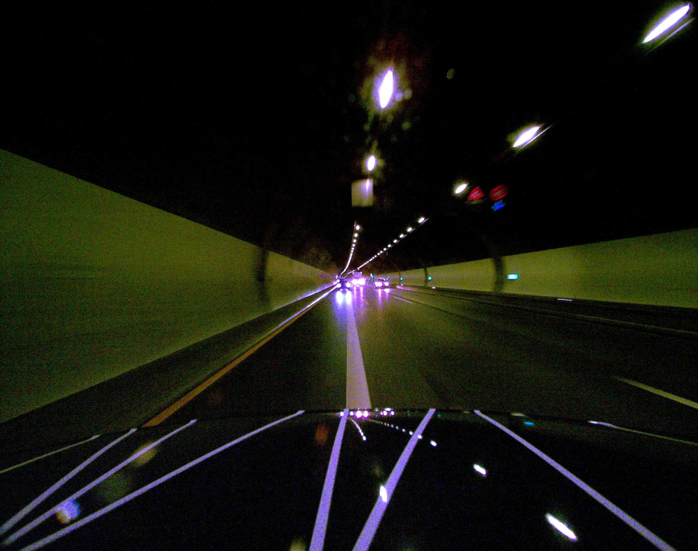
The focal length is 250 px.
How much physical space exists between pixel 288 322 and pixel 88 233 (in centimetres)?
667

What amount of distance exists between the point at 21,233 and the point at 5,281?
60 centimetres

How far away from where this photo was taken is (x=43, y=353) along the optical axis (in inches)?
125

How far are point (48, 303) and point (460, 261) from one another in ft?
99.7

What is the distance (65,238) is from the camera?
3541 mm

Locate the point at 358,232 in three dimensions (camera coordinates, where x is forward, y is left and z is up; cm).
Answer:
(3411, -122, 571)

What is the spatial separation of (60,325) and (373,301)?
51.6 ft

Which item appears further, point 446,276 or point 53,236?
point 446,276

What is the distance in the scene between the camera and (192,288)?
21.1 feet

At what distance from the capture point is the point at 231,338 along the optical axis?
281 inches

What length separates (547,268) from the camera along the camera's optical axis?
16.6 meters

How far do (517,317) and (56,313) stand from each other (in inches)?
468

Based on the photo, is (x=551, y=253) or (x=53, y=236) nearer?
(x=53, y=236)

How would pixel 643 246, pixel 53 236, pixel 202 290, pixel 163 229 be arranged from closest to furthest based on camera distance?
pixel 53 236 → pixel 163 229 → pixel 202 290 → pixel 643 246

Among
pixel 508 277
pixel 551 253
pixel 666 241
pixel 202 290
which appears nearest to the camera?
pixel 202 290

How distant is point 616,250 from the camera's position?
12.2 metres

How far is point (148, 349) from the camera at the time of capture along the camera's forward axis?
4.70m

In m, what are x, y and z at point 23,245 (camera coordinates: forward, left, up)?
(3.09, 4.00, 0.37)

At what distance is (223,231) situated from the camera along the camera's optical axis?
25.2 feet

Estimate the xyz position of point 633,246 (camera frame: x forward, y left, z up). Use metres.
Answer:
(11.51, -12.64, 1.29)

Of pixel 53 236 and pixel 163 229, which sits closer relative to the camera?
pixel 53 236

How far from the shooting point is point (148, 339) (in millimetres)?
4792

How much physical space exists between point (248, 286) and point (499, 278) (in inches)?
806
